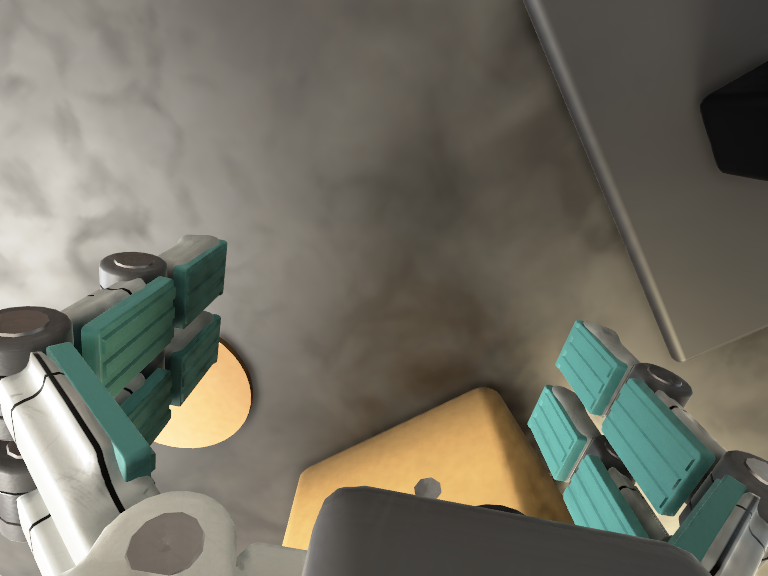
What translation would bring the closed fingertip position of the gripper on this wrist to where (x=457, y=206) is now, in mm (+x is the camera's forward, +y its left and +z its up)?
(51, -33, 58)

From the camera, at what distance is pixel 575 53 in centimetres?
16.5

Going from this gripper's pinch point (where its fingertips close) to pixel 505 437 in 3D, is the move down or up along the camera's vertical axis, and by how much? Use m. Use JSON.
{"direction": "down", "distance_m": 0.053}

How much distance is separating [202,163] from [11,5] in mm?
93

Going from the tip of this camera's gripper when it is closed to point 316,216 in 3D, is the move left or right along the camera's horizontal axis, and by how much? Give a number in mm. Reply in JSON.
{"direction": "left", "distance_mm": 36}

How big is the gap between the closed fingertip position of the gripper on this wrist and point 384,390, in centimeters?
10.3

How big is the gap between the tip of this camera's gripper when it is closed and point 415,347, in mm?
85

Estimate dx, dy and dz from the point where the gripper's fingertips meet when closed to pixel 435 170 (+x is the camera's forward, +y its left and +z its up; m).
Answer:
(0.044, -0.022, 0.073)

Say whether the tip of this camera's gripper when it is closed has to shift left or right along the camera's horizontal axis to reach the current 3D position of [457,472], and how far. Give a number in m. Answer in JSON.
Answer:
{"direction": "right", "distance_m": 0.032}

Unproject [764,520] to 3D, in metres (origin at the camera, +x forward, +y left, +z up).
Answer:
(0.080, -0.073, -0.045)

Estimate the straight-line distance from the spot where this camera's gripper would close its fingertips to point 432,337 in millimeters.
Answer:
83

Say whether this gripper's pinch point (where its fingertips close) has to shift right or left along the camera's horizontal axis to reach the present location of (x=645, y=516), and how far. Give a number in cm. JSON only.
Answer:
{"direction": "right", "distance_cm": 6.5}

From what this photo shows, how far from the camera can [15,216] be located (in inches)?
8.11

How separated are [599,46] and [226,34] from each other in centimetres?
15.2

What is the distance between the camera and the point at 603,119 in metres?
0.174

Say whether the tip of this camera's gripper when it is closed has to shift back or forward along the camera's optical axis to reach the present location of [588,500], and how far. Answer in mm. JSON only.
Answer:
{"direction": "back", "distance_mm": 31}

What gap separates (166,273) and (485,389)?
180 mm

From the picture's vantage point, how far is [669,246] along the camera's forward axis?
19.5cm

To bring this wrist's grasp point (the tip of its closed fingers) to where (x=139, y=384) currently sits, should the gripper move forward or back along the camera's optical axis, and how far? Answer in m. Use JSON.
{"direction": "back", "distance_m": 0.042}

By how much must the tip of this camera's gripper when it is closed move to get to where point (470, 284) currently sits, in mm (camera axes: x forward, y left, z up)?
(67, -43, 20)
